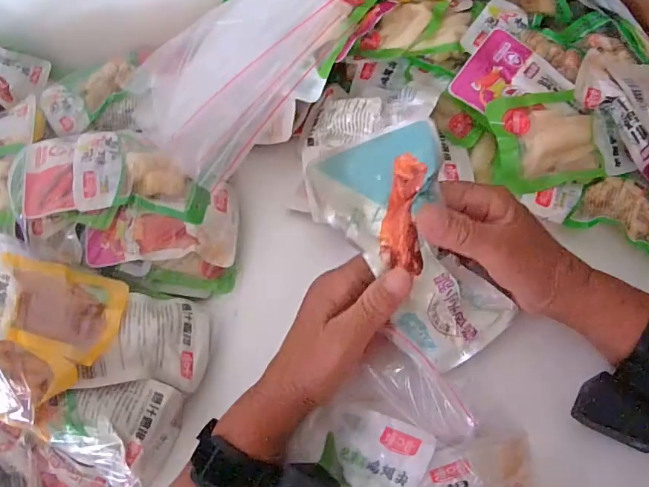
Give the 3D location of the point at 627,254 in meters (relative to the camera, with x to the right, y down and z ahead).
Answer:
(0.228, 0.006, 0.291)

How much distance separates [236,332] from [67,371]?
148mm

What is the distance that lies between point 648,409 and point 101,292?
0.399m

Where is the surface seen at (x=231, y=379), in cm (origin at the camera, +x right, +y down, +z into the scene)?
(-7.8, 11.2, 36.3)

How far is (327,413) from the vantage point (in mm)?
301

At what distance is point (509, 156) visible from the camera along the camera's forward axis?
13.25 inches

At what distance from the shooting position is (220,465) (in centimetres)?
25.9

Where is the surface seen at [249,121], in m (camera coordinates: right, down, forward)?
(-0.066, -0.106, 0.385)

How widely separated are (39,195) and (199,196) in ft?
0.477

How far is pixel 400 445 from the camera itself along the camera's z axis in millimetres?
262

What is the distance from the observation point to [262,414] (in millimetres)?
270

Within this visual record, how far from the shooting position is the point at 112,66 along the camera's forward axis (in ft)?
1.416

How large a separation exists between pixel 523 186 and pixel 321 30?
0.732ft

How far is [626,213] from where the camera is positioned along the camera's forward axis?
289 mm

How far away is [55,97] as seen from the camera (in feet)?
1.381

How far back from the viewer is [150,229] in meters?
0.364

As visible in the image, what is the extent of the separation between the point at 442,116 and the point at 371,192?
17.0 cm
